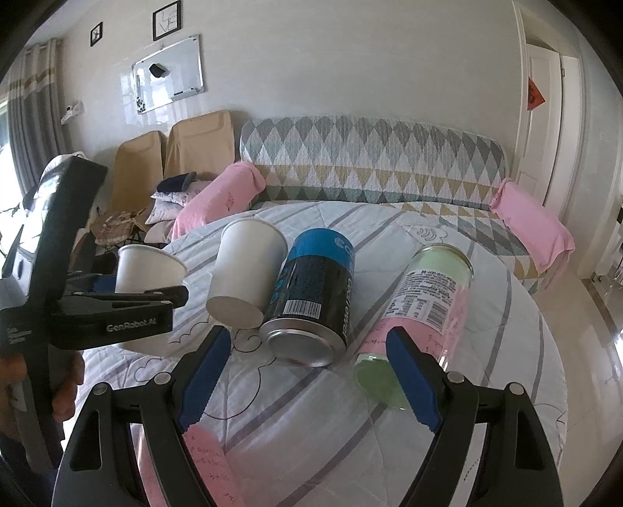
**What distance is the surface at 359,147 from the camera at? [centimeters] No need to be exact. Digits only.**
110

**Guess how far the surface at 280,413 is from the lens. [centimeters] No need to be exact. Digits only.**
15

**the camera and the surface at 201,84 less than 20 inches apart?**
nope

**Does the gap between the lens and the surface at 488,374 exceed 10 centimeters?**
yep

